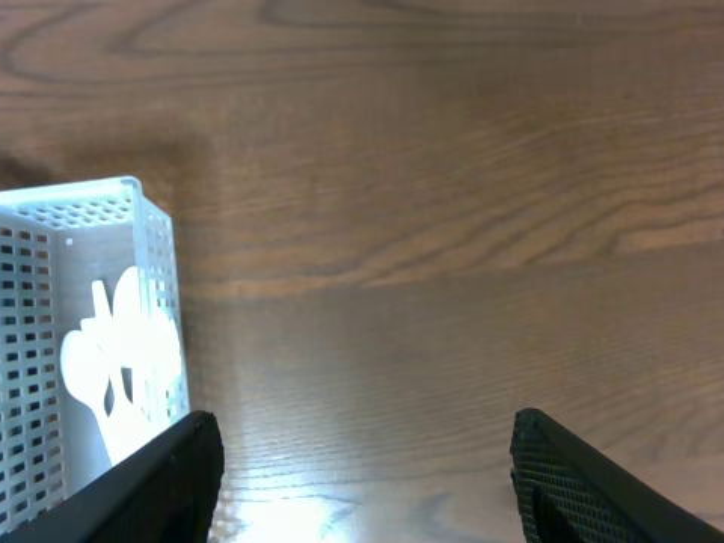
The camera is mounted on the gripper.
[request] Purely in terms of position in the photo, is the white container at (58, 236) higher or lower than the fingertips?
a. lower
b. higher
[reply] b.
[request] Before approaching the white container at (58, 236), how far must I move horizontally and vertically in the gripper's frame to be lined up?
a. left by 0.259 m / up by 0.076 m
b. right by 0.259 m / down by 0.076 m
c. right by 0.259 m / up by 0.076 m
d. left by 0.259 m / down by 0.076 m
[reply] d.
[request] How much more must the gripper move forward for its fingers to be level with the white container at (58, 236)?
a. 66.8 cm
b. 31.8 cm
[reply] b.
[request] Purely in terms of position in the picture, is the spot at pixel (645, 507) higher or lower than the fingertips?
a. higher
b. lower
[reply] b.
